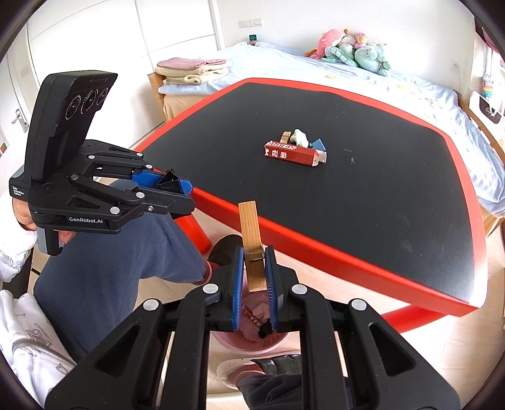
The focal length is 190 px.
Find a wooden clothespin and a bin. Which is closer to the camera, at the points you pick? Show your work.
Wooden clothespin: pixel (251, 240), depth ≈ 12.3 cm
Bin: pixel (252, 325), depth ≈ 51.4 cm
Comparison: 12.3 < 51.4
Closer to the camera: wooden clothespin
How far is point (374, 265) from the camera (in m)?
0.17
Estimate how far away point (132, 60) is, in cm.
93.8
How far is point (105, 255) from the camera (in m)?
0.19
